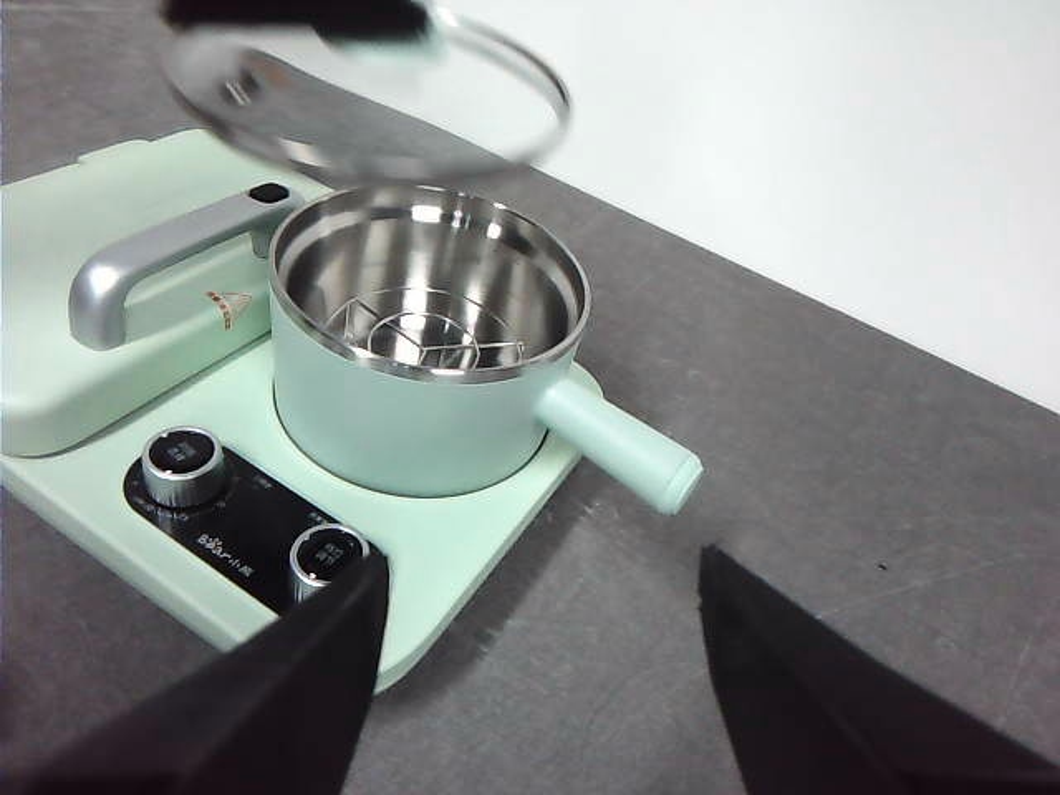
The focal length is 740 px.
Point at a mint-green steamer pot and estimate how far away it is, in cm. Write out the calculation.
Pixel: (433, 310)
Endpoints: (478, 487), (496, 204)
Size in the image = sqrt((496 - 478)**2 + (487 - 204)**2) = 284 px
Physical size ~ 15.5 cm
Distance = focal length * physical size / size in the image = 740 * 15.5 / 284 = 40.4 cm
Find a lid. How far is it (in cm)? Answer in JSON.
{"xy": [454, 100], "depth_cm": 80.5}
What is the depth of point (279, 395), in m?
0.379
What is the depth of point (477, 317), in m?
0.420
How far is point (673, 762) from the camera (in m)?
0.360
